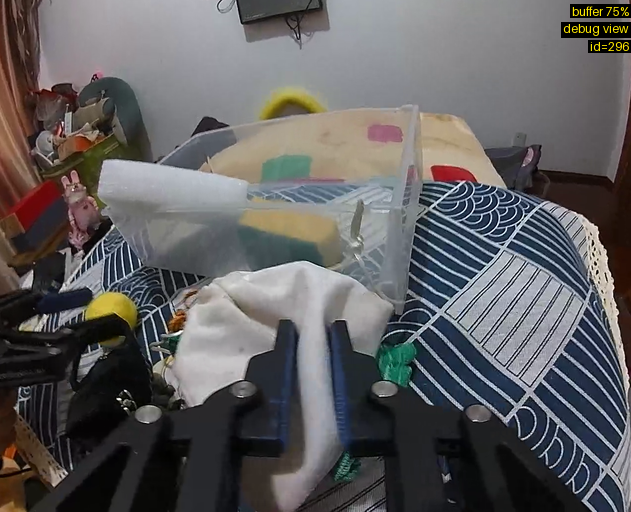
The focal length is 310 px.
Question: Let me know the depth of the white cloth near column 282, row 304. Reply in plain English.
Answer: In this image, the depth of the white cloth near column 282, row 304 is roughly 11.5 centimetres.

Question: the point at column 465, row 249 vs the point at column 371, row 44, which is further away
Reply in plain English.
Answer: Seen from the camera, of the point at column 465, row 249 and the point at column 371, row 44 the further one is the point at column 371, row 44.

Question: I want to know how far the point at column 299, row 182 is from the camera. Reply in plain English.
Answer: Along the camera's viewing axis, the point at column 299, row 182 is 32.3 centimetres out.

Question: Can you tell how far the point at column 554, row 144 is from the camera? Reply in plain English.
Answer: The estimated depth of the point at column 554, row 144 from the camera is 133.1 centimetres.

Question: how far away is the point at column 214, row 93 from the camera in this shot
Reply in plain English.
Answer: The distance between the lens and the point at column 214, row 93 is 142.1 centimetres.

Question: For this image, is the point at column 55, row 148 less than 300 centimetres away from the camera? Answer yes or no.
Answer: yes

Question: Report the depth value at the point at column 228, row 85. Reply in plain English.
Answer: From the viewpoint of this photo, the point at column 228, row 85 is 138.8 centimetres away.

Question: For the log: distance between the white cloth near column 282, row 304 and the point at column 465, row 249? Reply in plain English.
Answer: The segment joining the white cloth near column 282, row 304 and the point at column 465, row 249 has a length of 14.7 centimetres.

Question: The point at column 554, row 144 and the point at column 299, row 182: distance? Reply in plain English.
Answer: Going straight from the point at column 554, row 144 to the point at column 299, row 182 covers 187.0 centimetres.

